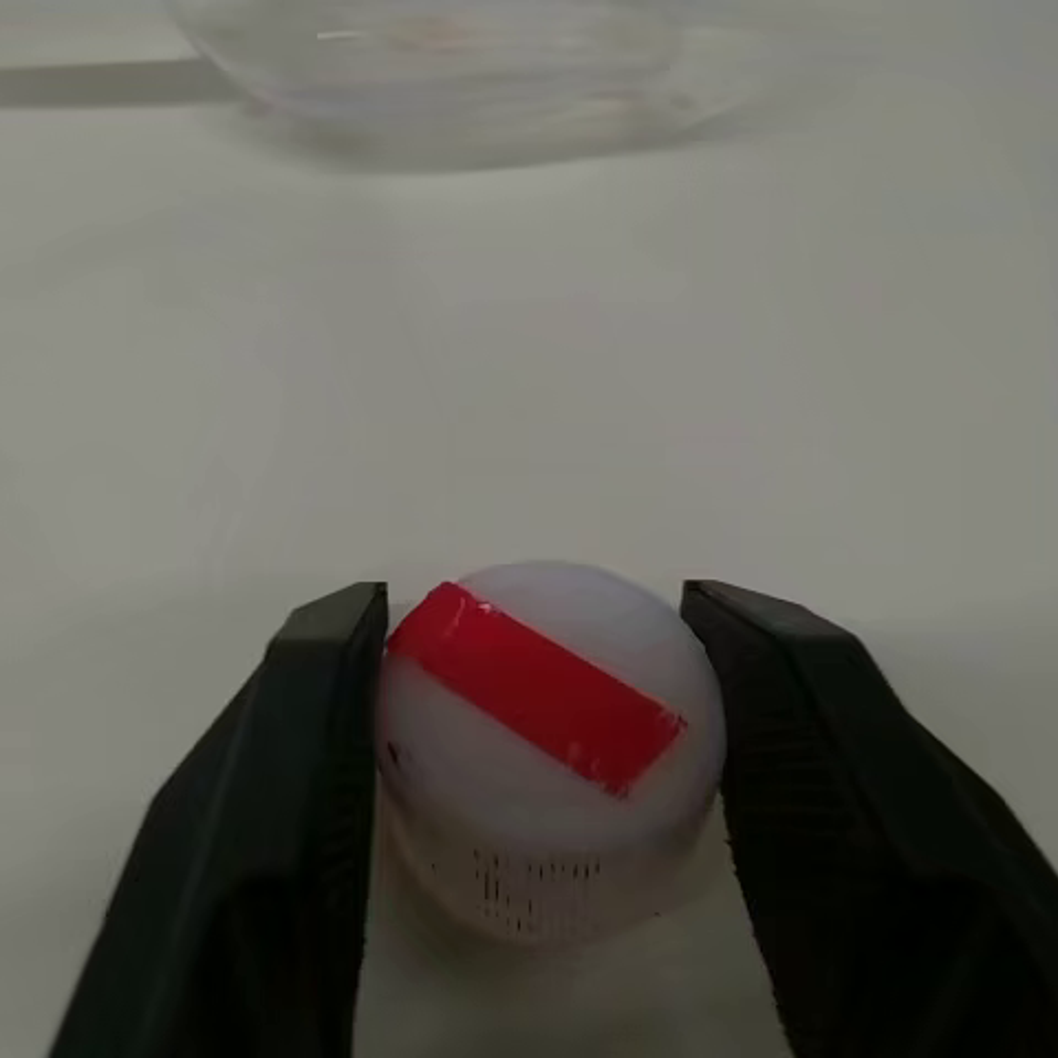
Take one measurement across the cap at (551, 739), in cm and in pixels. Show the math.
Real span: about 3.7 cm
Opposite edges: (551, 563), (551, 940)
Span in pixels = 940 - 563 = 377 px
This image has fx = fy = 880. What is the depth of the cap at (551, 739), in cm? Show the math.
Distance = focal length * real span / span in pixels = 880 * 3.7 / 377 = 8.6 cm
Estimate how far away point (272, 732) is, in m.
0.067
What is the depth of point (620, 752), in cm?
7.9
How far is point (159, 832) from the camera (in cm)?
6.4
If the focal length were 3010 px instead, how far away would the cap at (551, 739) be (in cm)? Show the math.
Distance = focal length * real span / span in pixels = 3010 * 3.7 / 377 = 29.5 cm
